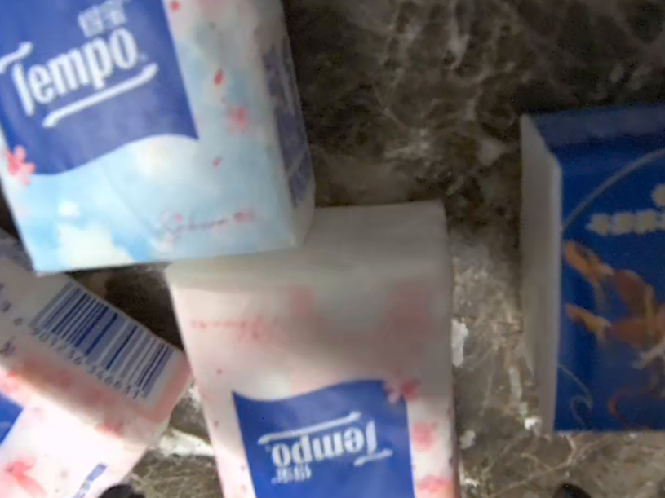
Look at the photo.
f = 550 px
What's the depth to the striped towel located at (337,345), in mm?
No striped towel visible.

What depth would a depth sensor at the camera report for the spot at pixel (328,469), in mm?
115 millimetres.

how far between the pink-white pack located at (321,393) and the spot at pixel (39,480)
(Unit: mm)
69 millimetres.

